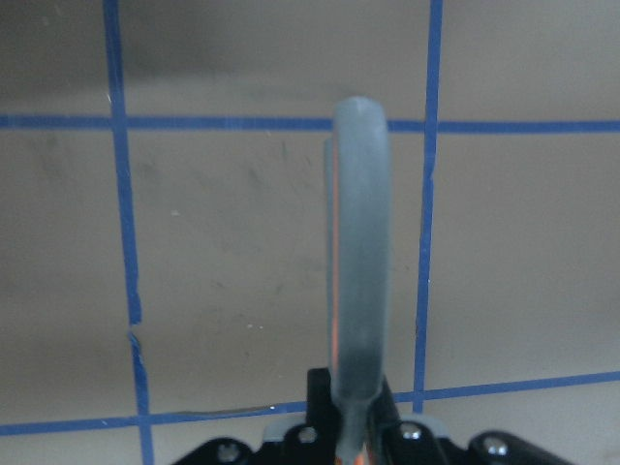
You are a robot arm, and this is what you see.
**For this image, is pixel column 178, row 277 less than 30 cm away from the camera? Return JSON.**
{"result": false}

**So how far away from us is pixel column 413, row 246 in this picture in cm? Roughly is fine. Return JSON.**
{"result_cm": 38}

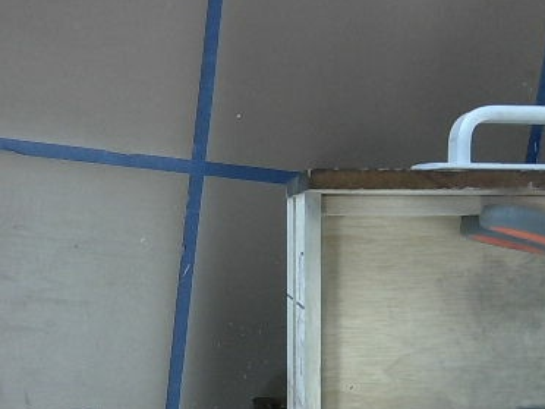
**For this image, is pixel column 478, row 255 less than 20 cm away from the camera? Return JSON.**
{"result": false}

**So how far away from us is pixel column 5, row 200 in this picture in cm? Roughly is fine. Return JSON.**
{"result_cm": 47}

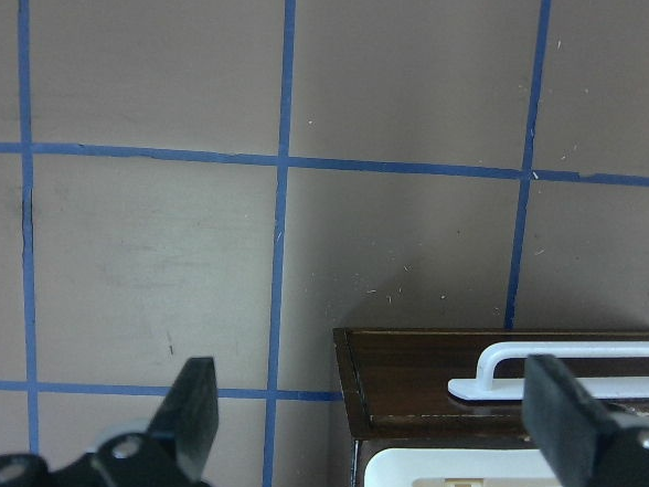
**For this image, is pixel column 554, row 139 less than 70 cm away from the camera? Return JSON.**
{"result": true}

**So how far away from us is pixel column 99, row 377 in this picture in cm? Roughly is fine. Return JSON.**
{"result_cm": 52}

